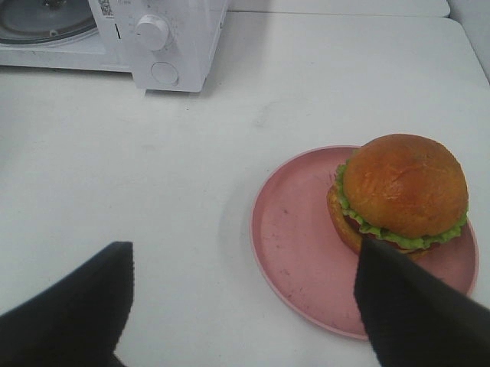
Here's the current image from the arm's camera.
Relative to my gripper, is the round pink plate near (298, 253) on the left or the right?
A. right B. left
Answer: A
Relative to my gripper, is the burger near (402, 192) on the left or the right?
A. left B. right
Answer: B
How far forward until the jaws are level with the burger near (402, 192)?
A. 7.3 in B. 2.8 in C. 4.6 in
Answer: A
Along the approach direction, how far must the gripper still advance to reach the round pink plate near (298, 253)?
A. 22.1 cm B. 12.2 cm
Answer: A
